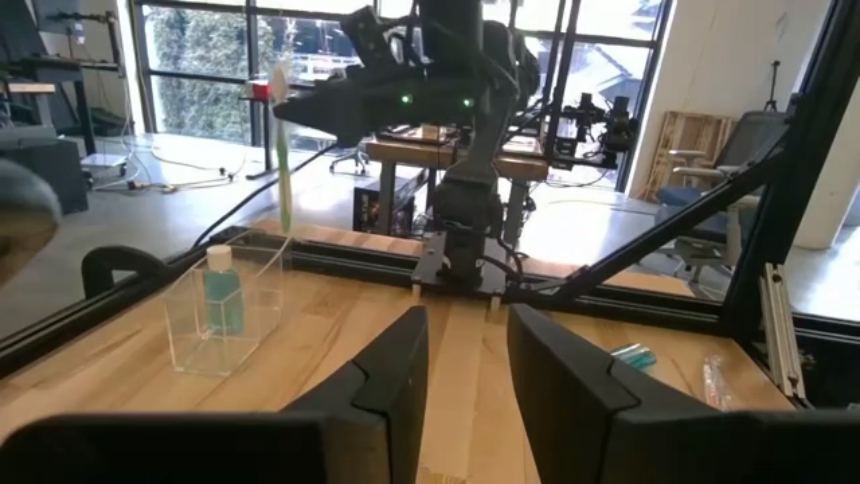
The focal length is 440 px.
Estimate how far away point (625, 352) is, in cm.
46.3
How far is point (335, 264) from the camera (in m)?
0.62
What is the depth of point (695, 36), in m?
3.45
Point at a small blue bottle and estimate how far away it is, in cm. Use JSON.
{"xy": [222, 287], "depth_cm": 42.8}
